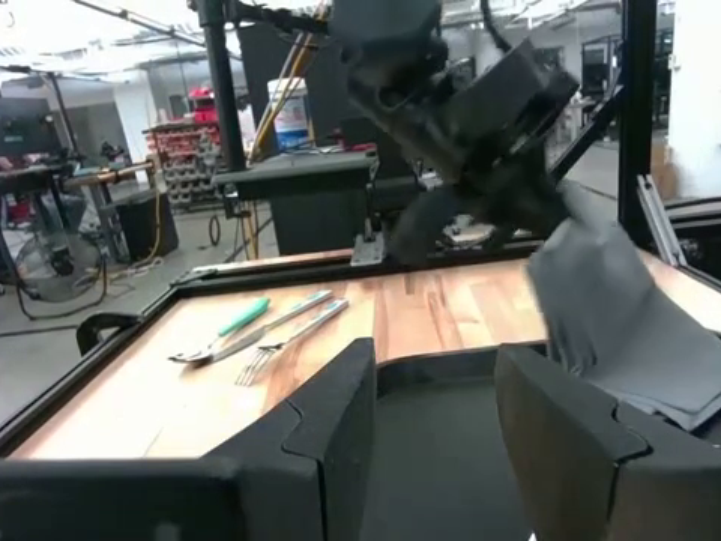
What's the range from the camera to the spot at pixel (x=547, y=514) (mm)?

77 millimetres

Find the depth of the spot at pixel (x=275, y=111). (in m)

1.352 metres

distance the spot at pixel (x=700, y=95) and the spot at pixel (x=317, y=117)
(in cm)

314.4 centimetres

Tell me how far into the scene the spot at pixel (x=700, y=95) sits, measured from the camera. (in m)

3.210 metres

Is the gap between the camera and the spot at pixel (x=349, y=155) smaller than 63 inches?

yes

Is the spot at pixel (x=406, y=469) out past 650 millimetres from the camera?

no

